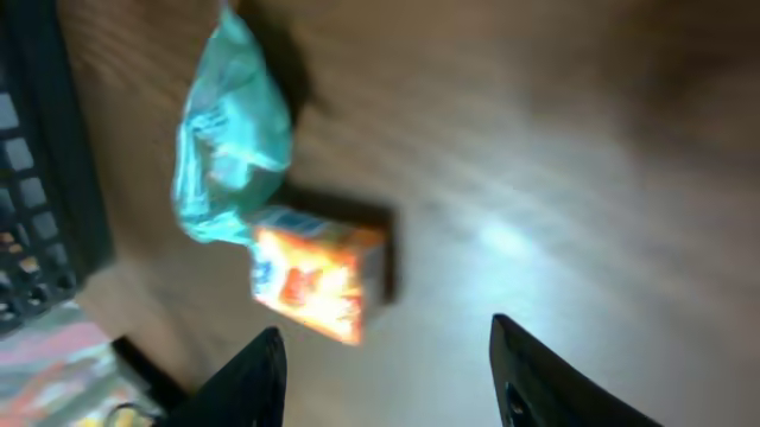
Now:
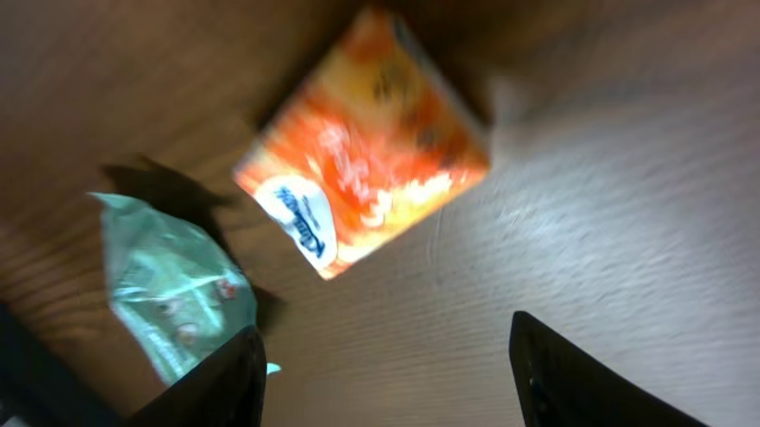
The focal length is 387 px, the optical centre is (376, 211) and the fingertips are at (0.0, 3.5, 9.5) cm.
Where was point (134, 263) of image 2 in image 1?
[219, 110]
